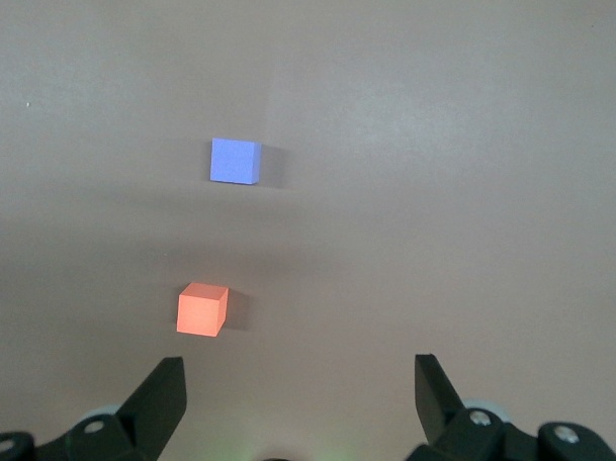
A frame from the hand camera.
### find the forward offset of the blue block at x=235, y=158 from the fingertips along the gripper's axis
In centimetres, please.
41.2 cm in the pointing direction.

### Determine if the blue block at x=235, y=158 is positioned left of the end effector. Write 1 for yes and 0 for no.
1

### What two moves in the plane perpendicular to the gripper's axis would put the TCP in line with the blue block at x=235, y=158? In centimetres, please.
Move the gripper 11.6 cm to the left and 10.1 cm up.

